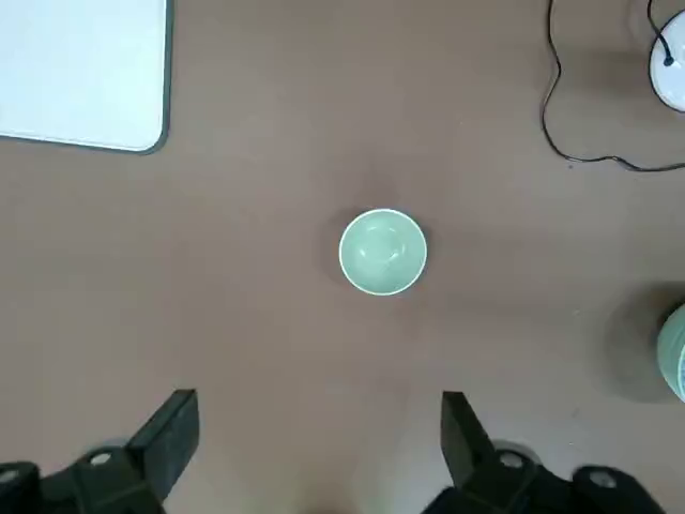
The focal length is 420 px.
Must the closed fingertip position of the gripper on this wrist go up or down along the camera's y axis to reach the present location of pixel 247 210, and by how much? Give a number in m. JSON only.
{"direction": "up", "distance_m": 0.128}

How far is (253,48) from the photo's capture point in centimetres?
57.1

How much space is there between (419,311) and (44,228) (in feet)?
1.91

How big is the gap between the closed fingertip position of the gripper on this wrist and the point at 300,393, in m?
0.54

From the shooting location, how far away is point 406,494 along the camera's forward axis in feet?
2.31

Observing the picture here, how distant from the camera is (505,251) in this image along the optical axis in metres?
0.62

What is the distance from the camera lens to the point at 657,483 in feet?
2.29

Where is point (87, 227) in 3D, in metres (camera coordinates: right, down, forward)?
(-0.386, -0.053, 0.618)

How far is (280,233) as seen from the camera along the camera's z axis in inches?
24.43

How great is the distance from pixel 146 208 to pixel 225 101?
7.71 inches

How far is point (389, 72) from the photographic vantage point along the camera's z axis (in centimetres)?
57.7

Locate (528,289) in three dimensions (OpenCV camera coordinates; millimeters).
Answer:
(282, 41, 636)

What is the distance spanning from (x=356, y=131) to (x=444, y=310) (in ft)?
0.98

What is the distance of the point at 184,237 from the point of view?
24.46 inches

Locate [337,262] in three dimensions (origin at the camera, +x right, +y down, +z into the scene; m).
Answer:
(-0.010, 0.000, 0.629)

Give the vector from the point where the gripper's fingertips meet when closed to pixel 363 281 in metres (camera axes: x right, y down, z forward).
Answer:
(0.036, -0.024, 0.443)

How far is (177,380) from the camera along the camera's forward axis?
2.182 ft

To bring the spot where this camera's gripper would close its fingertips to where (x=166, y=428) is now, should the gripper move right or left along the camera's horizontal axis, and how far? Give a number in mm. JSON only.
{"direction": "left", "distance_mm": 42}

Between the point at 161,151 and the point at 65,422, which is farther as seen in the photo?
the point at 65,422

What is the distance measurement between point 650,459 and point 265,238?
2.401ft

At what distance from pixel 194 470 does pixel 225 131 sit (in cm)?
55.6

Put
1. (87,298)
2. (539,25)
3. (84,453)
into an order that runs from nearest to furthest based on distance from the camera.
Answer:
(539,25)
(87,298)
(84,453)

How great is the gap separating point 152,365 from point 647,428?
0.81 metres

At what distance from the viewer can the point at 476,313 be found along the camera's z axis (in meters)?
0.64

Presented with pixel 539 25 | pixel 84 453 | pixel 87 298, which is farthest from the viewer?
pixel 84 453

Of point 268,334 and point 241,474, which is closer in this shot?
point 268,334

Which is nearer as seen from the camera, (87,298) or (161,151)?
(161,151)
